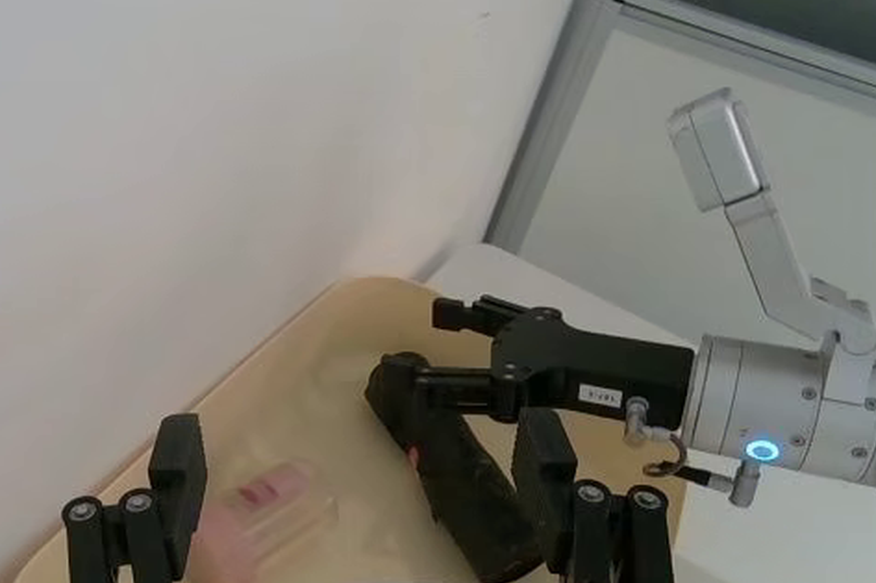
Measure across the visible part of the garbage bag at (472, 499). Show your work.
Real span ~ 16.3 cm
Endpoints: (378, 367), (526, 574)
Span in pixels = sqrt((526 - 378)**2 + (574 - 367)**2) = 254 px
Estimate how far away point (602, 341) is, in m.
0.353
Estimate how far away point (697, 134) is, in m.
0.287
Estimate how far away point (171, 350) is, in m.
0.340
